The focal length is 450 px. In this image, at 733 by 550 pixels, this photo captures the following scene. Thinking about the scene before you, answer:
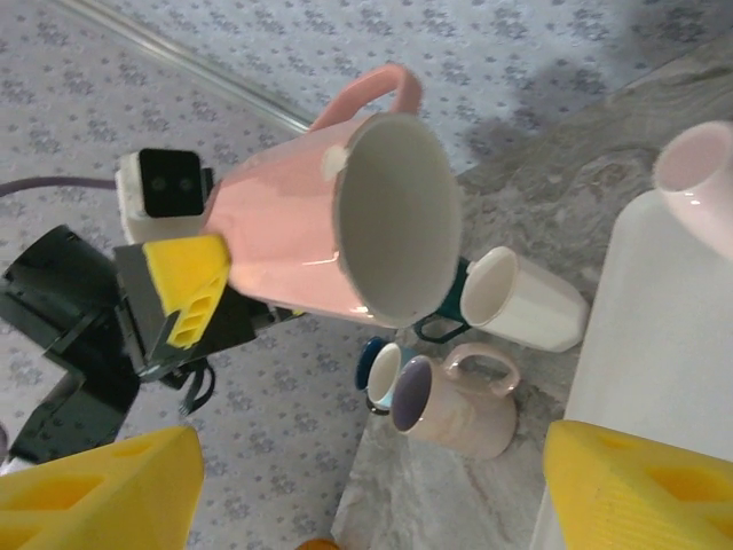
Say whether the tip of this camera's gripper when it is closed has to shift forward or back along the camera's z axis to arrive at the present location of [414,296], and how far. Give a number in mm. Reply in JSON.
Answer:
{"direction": "forward", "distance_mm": 101}

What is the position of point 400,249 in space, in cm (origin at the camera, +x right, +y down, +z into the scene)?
(1.5, -1.2, 20.6)

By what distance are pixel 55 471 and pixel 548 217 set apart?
1.945ft

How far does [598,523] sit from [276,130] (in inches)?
34.72

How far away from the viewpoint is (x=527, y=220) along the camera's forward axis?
24.37 inches

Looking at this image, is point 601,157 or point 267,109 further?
point 267,109

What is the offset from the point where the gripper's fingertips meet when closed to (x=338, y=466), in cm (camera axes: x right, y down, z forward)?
(-5.7, 32.9, 75.5)

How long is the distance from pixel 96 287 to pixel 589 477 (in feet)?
1.029

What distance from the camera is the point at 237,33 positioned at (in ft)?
2.332

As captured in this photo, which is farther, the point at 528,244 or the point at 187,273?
the point at 528,244

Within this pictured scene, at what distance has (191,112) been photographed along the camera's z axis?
2.661ft

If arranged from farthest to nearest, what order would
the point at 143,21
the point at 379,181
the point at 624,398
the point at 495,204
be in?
the point at 143,21, the point at 495,204, the point at 624,398, the point at 379,181

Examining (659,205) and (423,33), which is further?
(423,33)

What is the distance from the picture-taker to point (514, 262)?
1.377 ft

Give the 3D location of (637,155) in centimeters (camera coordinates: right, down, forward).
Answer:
(29.3, -13.1, 48.2)

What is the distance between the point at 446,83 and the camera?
65.3cm

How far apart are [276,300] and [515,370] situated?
34.5 centimetres

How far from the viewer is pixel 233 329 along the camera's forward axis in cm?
27.4

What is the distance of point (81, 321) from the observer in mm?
297

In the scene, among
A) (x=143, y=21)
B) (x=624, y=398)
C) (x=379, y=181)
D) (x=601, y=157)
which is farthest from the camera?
(x=143, y=21)

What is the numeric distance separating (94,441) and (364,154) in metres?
0.286

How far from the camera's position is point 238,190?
0.201 metres

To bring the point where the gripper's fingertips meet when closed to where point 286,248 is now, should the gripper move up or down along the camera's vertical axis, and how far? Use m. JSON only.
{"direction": "up", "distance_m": 0.046}

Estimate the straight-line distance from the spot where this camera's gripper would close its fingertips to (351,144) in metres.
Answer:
0.101

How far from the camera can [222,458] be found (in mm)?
775

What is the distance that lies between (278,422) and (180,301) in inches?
26.49

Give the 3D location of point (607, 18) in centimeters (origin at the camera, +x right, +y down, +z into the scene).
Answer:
(25.5, -27.3, 47.1)
